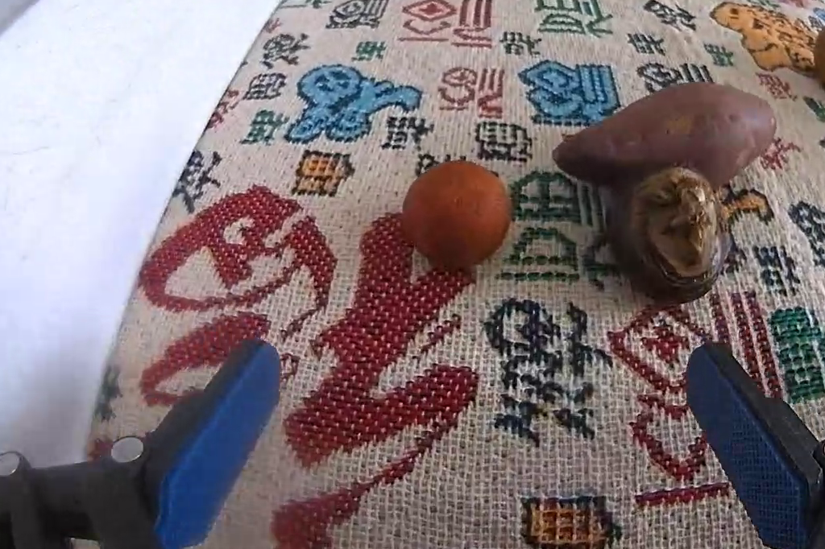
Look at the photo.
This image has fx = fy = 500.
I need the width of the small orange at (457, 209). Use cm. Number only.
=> 3.1
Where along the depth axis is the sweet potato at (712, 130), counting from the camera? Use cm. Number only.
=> 14.9
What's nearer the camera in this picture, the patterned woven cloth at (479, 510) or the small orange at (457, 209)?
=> patterned woven cloth
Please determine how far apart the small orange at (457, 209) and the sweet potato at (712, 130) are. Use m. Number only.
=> 0.087
